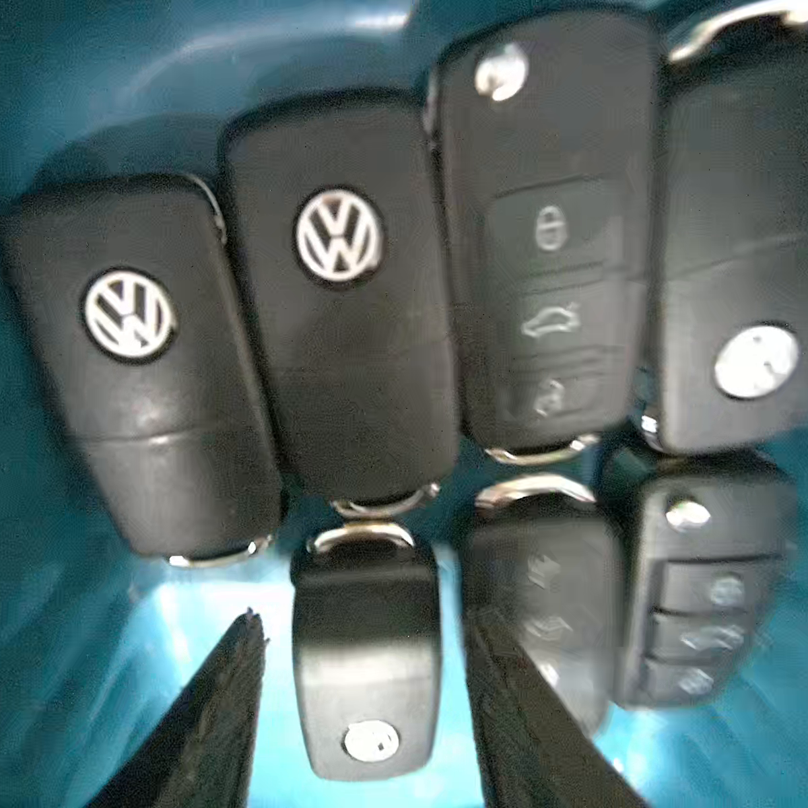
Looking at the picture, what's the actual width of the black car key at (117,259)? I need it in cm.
roughly 3.0 cm
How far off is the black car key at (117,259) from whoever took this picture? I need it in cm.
roughly 6.5 cm
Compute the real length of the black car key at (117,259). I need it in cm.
roughly 6.1 cm
